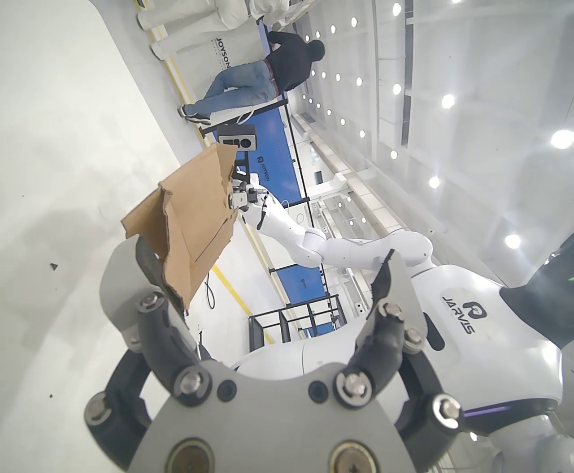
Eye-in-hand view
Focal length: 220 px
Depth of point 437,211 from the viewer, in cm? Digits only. 377.8
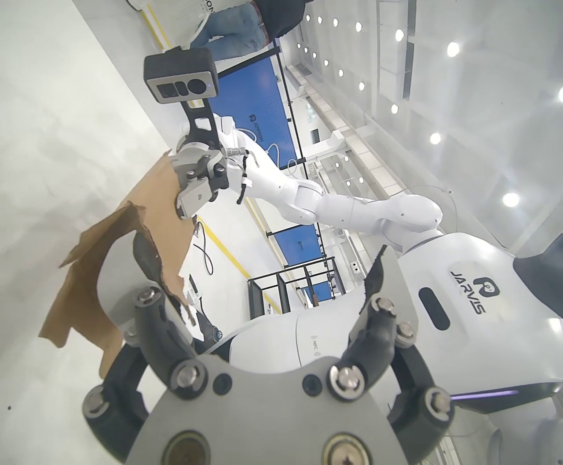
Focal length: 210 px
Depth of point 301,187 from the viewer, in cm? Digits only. 52.0
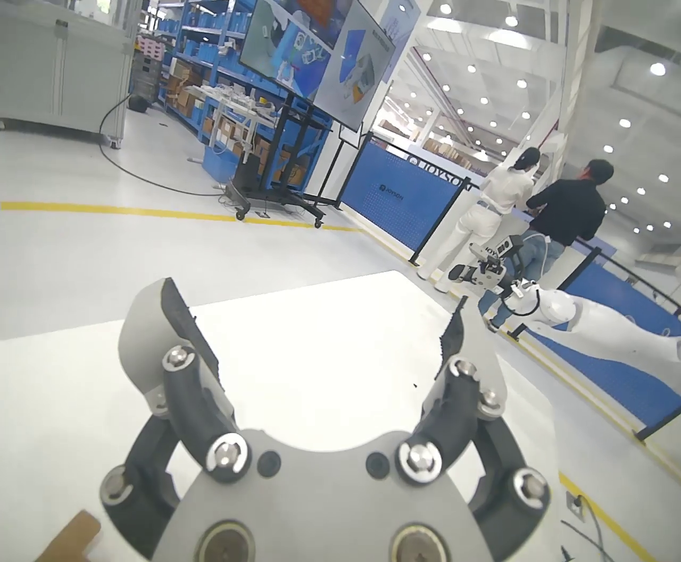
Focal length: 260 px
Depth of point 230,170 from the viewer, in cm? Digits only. 260.3
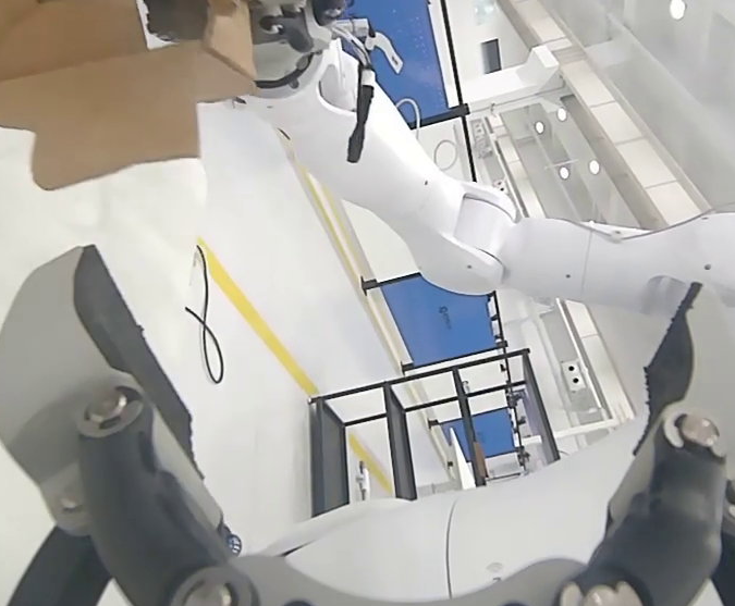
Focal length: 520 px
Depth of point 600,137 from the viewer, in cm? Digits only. 493.1
